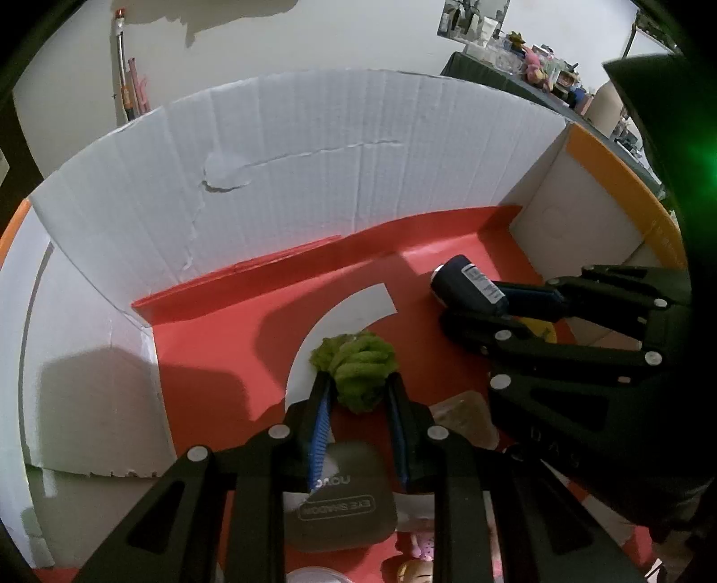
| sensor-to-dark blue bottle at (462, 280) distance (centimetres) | 13.3 |
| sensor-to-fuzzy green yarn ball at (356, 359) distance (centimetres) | 11.6 |
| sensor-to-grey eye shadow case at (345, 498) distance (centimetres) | 8.7 |
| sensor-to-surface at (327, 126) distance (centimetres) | 8.5 |
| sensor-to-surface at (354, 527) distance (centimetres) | 8.2 |
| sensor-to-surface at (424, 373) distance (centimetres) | 13.4 |
